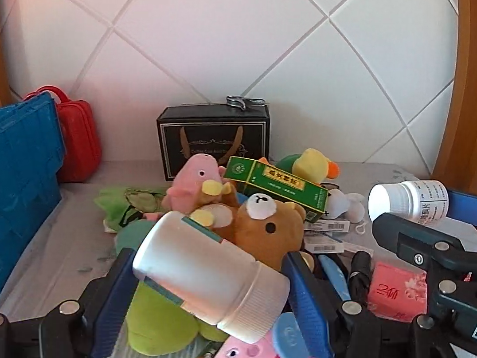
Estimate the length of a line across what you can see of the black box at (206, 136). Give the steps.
Real span ≈ 28.1 cm
Opposite edges: (159, 145), (270, 126)
Apparent span = √((270 - 159)² + (145 - 126)²) = 113 px
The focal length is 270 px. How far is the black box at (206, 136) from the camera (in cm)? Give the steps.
Distance from the camera = focal length · real span / apparent span = 270 · 28.1 / 113 = 67.1 cm
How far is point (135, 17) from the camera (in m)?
0.634
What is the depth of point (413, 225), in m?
0.101
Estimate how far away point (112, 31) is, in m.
0.659
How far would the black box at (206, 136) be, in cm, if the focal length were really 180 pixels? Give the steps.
Distance from the camera = focal length · real span / apparent span = 180 · 28.1 / 113 = 44.8 cm
